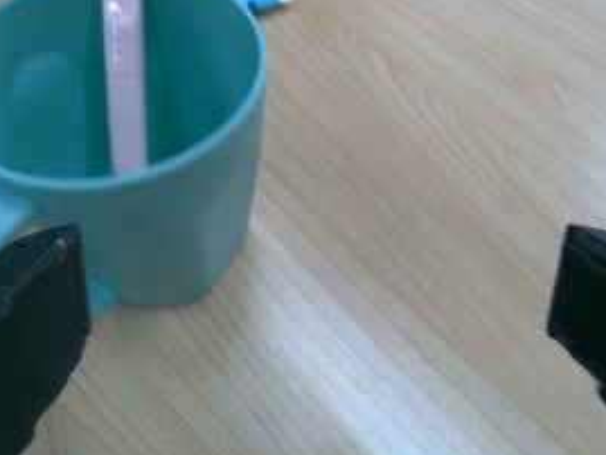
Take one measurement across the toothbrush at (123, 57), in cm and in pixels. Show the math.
Real size ~ 1.1 cm
Endpoints: (108, 58), (144, 57)
Size in pixels = sqrt((144 - 108)**2 + (58 - 57)**2) = 36 px
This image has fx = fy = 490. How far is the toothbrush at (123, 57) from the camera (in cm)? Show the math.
Depth = focal length * real size / size in pixels = 490 * 1.1 / 36 = 15.0 cm
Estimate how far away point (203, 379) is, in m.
0.187
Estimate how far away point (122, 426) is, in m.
0.178
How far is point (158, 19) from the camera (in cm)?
17.0
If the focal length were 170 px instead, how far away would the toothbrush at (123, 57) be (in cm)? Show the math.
Depth = focal length * real size / size in pixels = 170 * 1.1 / 36 = 5.2 cm
